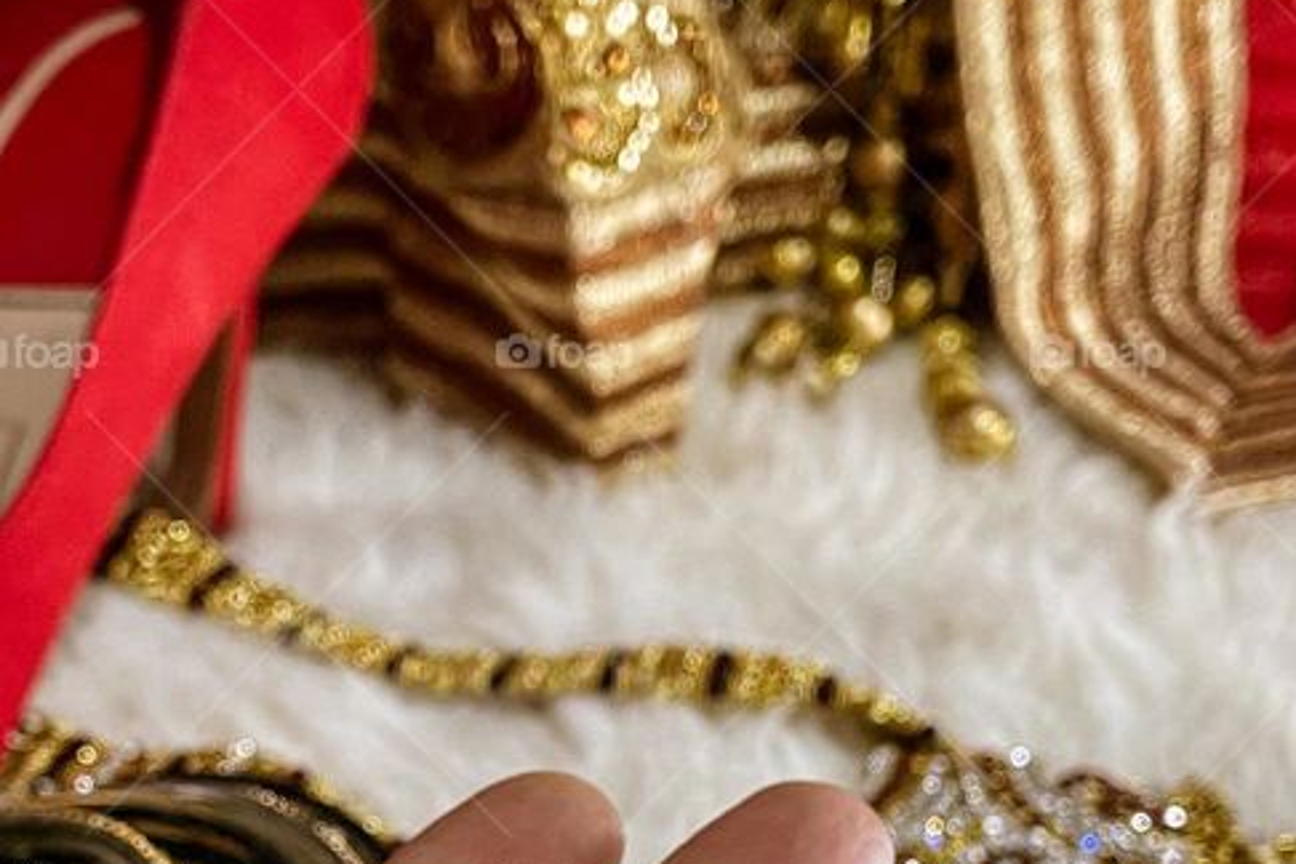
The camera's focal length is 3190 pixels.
The gold chain at <492, 670> has a depth from the camera of 33.1 cm.
From the viewpoint of this photo, pixel <638, 273> is 36.0 cm away.
The camera sees pixel <166, 278> at a depth of 32.1 cm.
The distance from the camera to pixel <1097, 100> is 35.8 cm.
